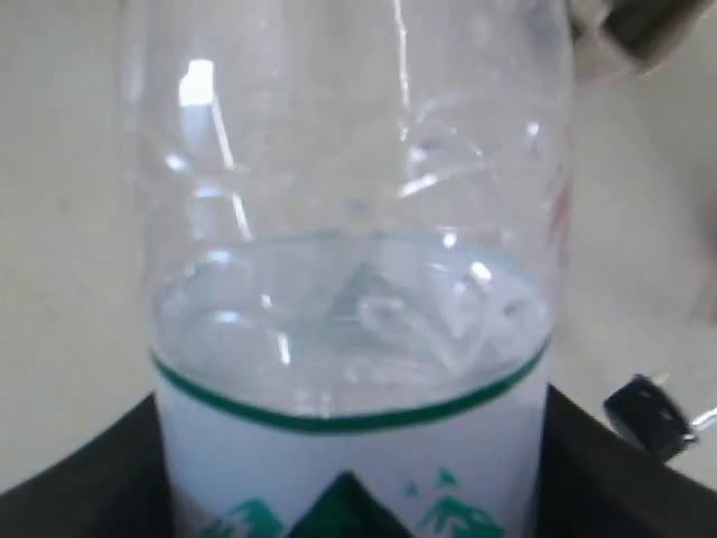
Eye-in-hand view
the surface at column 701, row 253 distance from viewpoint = 23.7 cm.
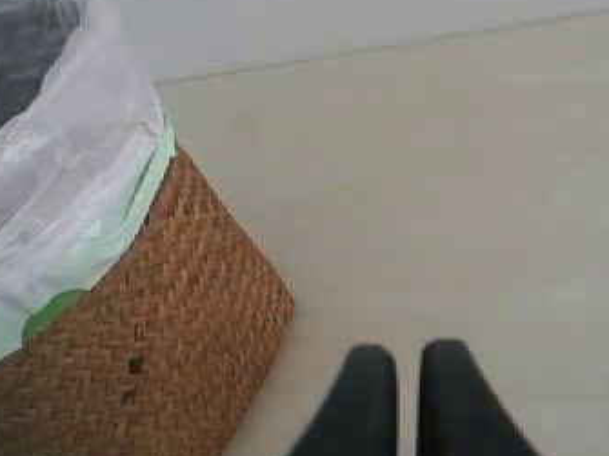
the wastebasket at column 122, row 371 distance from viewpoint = 46.7 cm.
